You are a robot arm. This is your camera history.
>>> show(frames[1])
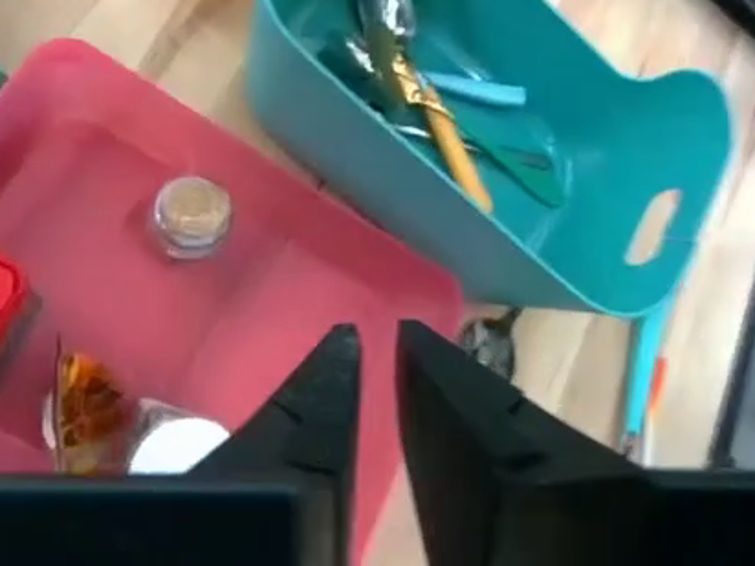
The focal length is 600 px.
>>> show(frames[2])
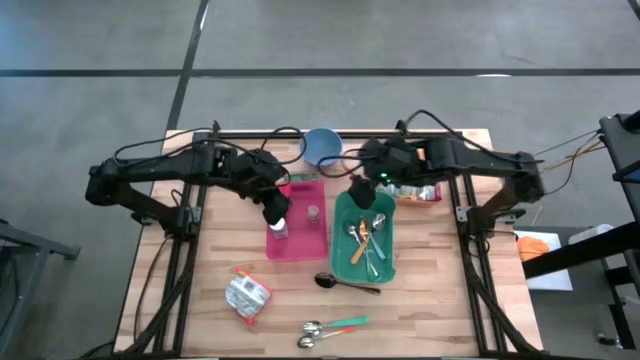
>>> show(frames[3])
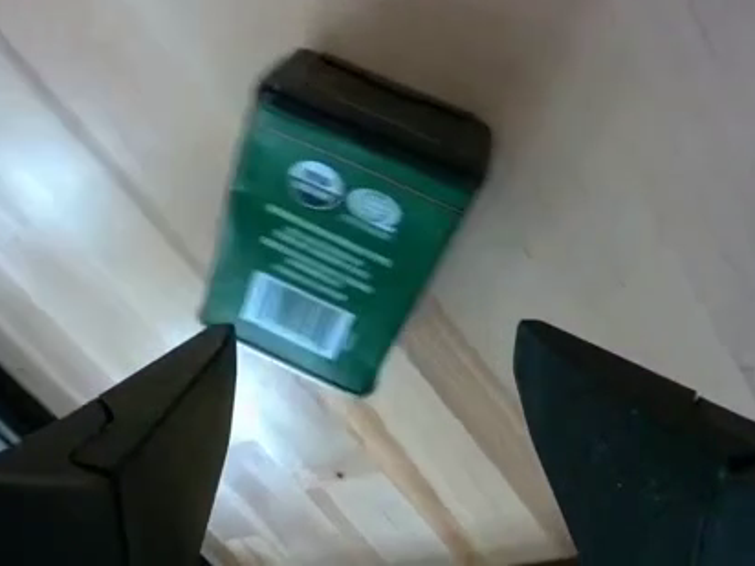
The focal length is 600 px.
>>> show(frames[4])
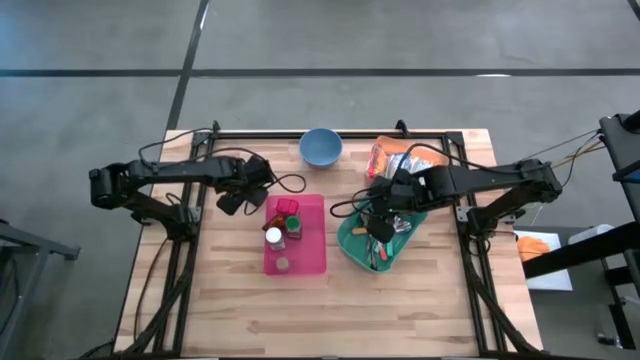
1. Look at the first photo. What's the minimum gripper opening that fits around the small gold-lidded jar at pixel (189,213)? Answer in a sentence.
The width of the small gold-lidded jar at pixel (189,213) is 39 millimetres.
